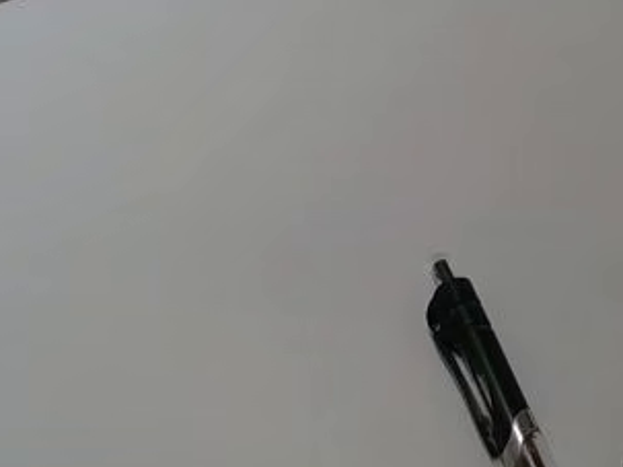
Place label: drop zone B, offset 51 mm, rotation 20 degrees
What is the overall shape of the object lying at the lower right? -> It is long, slim and roughly cylindrical.
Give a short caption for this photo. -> Pen on a plain surface
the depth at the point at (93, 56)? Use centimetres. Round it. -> 29
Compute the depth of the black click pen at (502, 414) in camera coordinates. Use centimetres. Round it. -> 20
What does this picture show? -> A black pen with a clip and a silver-coloured section lies on a plain, pale grey surface, partly cut off by the bottom of the picture.
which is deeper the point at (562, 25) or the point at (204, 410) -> point at (562, 25)
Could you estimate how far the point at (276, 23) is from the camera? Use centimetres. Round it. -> 29
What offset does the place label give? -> 51 mm
